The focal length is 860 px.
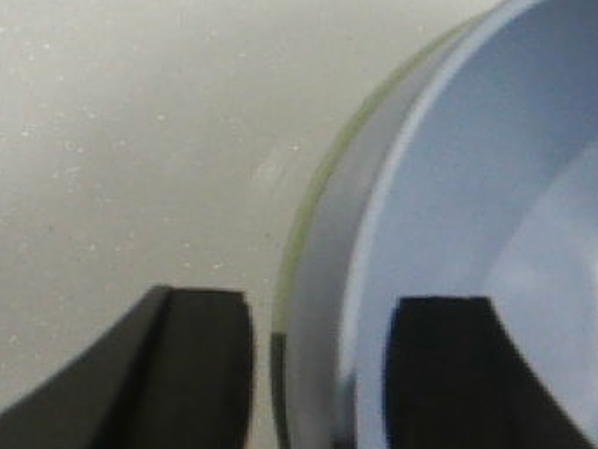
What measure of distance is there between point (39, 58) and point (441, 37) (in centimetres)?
9.6

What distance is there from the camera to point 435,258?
0.196 metres

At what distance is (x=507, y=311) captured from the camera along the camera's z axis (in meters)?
0.205

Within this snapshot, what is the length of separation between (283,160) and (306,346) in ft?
0.278

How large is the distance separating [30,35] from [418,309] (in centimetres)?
12.7

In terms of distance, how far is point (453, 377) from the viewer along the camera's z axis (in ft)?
0.316

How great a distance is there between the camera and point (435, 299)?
11.3 cm

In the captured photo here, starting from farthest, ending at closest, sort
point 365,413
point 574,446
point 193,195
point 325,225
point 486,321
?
1. point 193,195
2. point 365,413
3. point 325,225
4. point 486,321
5. point 574,446

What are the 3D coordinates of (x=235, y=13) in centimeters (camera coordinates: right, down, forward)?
(-1.5, -5.1, 20.4)

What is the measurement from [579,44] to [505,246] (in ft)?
0.172

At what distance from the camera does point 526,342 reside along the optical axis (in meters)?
0.206

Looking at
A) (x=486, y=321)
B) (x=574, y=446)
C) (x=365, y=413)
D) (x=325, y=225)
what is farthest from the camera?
(x=365, y=413)

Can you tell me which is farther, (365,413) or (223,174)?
(223,174)

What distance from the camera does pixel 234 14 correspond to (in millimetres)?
204

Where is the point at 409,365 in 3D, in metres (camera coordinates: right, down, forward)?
(0.013, 0.016, 0.099)

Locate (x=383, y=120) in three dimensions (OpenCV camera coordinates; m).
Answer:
(0.014, -0.017, 0.138)

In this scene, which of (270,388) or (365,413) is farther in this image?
(270,388)

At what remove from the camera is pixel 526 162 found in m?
0.201

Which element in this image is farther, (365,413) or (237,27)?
(237,27)

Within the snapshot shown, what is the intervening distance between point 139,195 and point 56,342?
0.038 meters

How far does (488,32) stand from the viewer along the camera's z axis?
139mm

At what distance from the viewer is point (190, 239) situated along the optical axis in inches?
8.01

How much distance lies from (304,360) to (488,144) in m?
0.087
